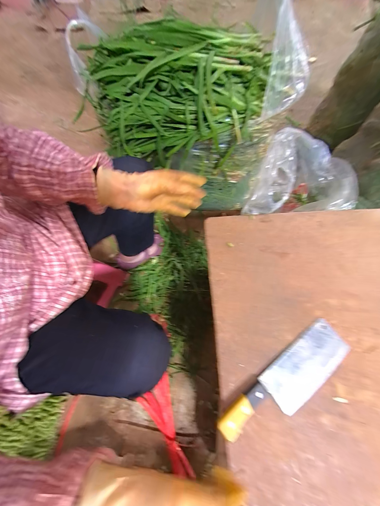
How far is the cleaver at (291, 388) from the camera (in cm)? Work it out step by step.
Opposite edges: (229, 441), (338, 333)
Real span ≈ 26.8 cm
Apparent span = √((338 − 229)² + (441 − 333)²) = 153 px
Focal length ≈ 180 px
Distance = focal length × real span ÷ apparent span = 180 × 26.8 ÷ 153 = 31.5 cm
